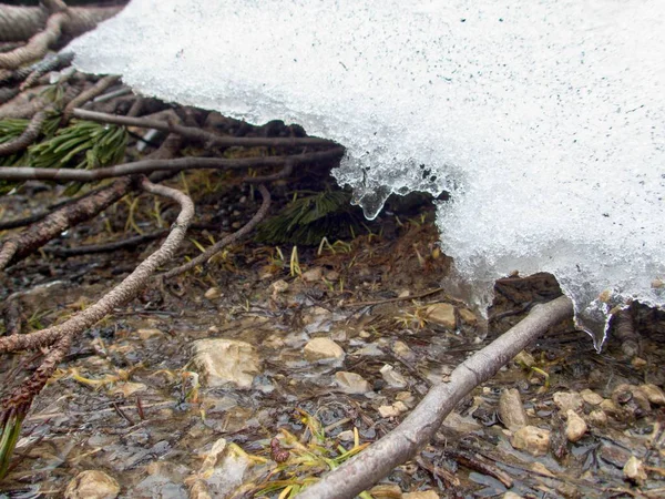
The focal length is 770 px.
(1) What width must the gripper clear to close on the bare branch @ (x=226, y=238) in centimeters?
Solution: Around 1.0 centimetres across.
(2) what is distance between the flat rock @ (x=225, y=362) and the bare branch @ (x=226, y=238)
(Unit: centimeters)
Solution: My estimate is 21.7 centimetres.
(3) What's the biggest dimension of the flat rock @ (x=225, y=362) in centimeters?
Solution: 7.2 centimetres end to end.
